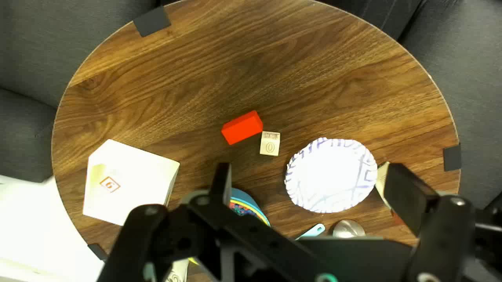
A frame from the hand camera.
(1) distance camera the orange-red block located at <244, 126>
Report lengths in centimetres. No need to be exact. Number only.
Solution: 45
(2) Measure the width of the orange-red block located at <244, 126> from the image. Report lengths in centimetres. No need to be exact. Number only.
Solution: 3
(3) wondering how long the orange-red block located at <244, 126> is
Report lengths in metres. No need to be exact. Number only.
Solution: 0.06
